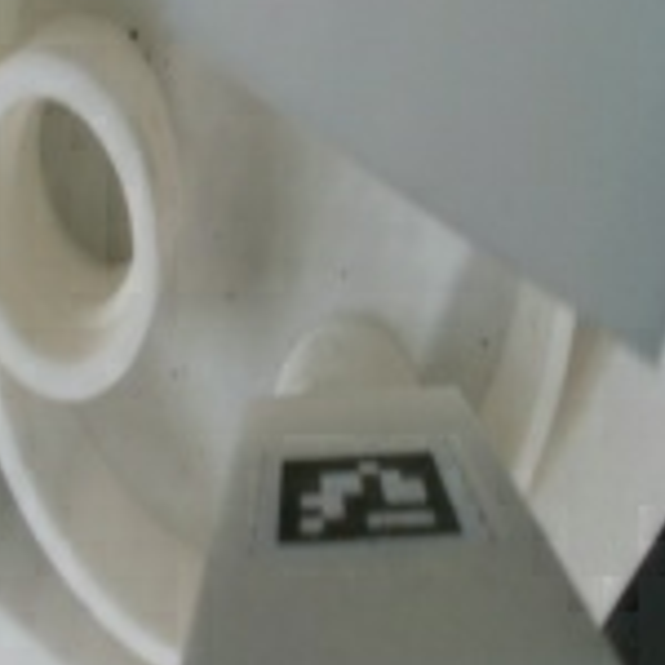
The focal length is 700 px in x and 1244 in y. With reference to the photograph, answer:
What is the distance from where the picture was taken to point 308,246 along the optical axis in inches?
5.25

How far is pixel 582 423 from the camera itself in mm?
116

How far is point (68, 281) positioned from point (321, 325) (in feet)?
0.155

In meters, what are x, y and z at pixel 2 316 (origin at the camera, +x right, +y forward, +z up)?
(-0.054, 0.114, 0.001)

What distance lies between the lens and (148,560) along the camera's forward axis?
13.5cm

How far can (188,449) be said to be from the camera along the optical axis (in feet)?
0.468

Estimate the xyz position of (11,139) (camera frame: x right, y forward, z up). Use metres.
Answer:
(-0.054, 0.119, 0.018)

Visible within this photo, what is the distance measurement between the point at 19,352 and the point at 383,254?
64 mm

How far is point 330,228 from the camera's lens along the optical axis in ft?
0.434

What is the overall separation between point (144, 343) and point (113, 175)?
0.019 metres

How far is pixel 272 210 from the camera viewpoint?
0.433ft

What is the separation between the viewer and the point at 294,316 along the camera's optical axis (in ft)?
0.448

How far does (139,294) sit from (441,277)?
0.056m

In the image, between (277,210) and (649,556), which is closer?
(277,210)

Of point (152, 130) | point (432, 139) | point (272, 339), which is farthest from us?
point (272, 339)

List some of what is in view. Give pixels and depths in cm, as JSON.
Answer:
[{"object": "round raised socket", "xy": [68, 215], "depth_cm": 13.5}, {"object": "seat", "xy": [135, 525], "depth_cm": 13.7}]

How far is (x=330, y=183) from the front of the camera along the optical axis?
0.427 ft

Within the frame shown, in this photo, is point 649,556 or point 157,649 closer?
point 157,649
